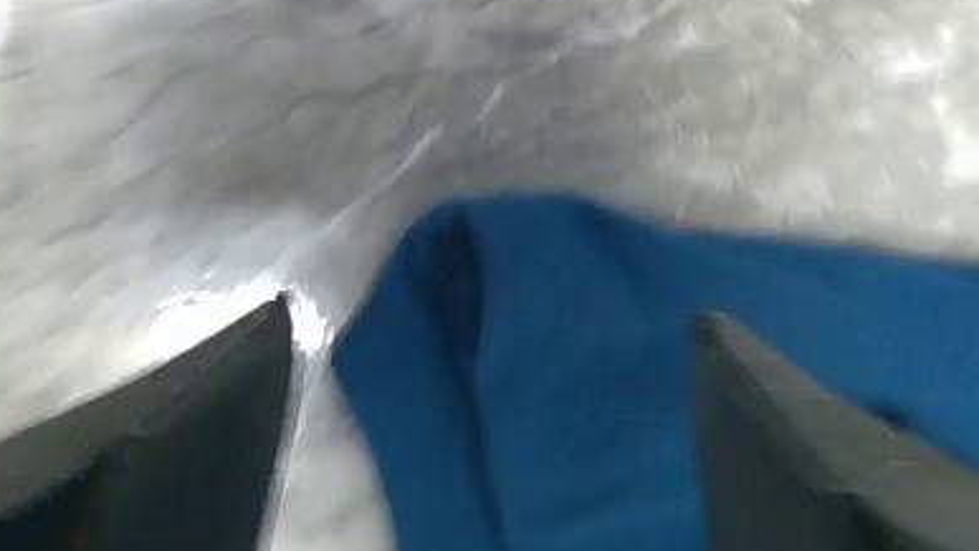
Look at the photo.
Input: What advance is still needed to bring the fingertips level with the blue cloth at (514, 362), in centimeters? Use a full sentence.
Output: The fingertips would come level with the blue cloth at (514, 362) after a forward move of 3.1 cm.
